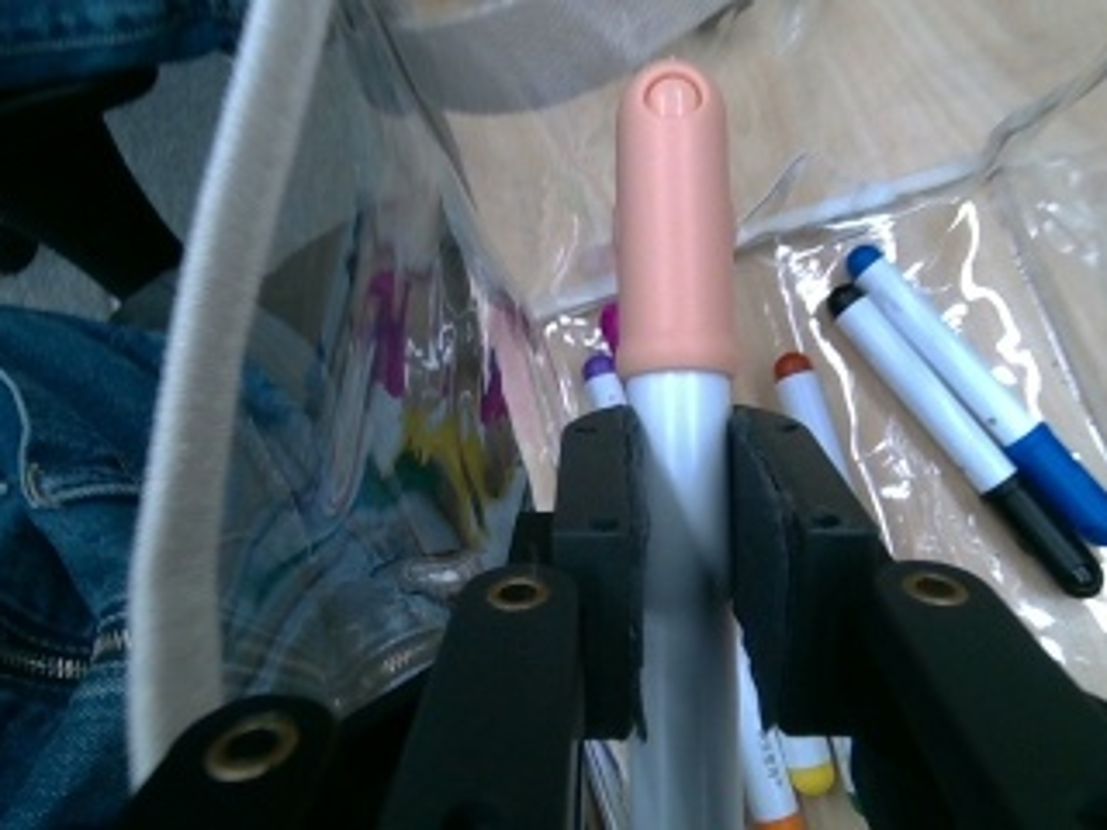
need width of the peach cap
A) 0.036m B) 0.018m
B
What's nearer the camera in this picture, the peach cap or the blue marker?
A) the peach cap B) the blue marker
A
